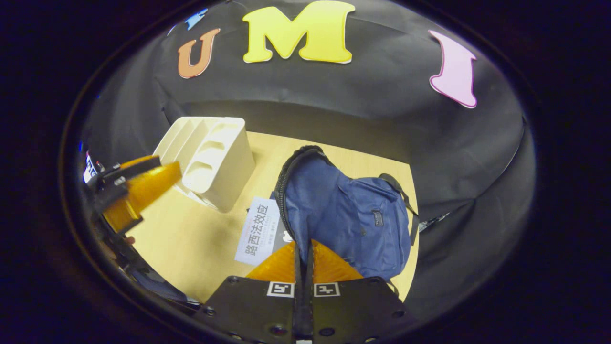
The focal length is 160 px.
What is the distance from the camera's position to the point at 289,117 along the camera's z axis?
0.510 metres

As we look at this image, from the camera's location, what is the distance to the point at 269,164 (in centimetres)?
54.5

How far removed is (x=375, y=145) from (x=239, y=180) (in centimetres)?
48.6

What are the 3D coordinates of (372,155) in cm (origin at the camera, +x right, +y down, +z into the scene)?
(28.0, -14.0, 56.7)

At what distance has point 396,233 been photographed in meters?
0.341

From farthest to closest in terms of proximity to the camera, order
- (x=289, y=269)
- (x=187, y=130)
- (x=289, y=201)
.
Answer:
(x=187, y=130) > (x=289, y=201) > (x=289, y=269)

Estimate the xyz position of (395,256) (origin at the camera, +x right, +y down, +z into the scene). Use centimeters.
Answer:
(23.4, 19.8, 30.2)

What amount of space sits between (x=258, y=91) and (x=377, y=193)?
53.4 centimetres

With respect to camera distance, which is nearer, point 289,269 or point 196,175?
point 289,269

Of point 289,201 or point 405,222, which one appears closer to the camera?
point 289,201

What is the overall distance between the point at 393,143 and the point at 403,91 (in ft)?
0.749

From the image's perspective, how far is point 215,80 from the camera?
41.9cm

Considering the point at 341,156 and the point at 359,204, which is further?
the point at 341,156

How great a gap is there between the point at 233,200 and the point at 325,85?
1.560 feet

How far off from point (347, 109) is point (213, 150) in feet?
1.335

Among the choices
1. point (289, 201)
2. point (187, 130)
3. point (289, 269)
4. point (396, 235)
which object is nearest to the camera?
point (289, 269)

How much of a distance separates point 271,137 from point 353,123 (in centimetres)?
34.1

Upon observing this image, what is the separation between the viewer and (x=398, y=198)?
0.395 metres

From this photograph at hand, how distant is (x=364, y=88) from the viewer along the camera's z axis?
12.91 inches

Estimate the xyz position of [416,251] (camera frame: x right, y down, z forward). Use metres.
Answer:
(0.371, 0.236, 0.362)

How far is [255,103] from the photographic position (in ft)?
1.587

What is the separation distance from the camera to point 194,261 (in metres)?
0.345

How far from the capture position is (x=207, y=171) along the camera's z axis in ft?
1.151
